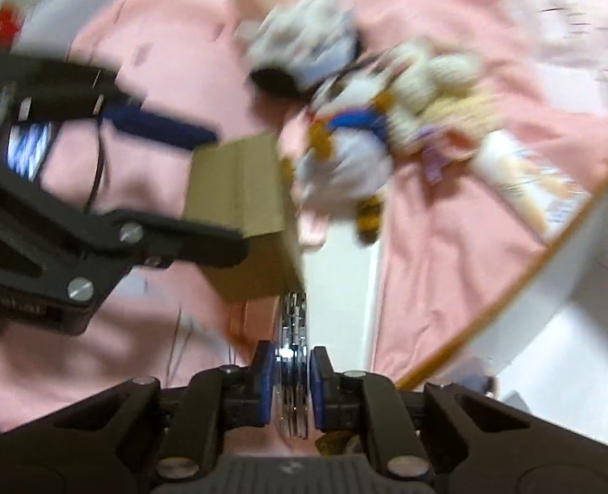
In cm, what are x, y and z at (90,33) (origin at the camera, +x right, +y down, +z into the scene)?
(-22.0, -22.5, 32.4)

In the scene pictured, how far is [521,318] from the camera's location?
0.17 metres

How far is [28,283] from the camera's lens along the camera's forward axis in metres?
0.07

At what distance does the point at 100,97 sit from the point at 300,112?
0.568ft

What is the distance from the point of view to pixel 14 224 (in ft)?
0.28

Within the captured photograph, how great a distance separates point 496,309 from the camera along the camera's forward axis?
14.6 centimetres

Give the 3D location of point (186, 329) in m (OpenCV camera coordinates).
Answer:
(-0.057, 0.040, 0.183)

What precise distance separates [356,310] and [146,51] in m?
0.25

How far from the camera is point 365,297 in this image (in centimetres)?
23.2

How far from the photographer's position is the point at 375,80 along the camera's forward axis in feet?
0.80

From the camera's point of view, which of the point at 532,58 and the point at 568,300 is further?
the point at 532,58

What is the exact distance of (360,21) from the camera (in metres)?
0.31

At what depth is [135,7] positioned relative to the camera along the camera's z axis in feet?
1.04

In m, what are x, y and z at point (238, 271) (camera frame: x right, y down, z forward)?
(-0.027, 0.010, 0.160)

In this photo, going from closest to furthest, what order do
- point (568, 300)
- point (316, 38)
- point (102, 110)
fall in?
point (102, 110) → point (568, 300) → point (316, 38)

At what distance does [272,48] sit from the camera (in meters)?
0.26

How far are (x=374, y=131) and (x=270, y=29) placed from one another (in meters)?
0.11

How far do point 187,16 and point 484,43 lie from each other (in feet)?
0.84

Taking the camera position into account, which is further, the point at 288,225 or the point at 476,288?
the point at 476,288

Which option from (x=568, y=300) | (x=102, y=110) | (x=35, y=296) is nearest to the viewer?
(x=35, y=296)

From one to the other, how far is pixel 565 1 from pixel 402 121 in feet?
0.83

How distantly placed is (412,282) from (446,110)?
0.12 m

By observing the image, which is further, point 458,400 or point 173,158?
point 173,158
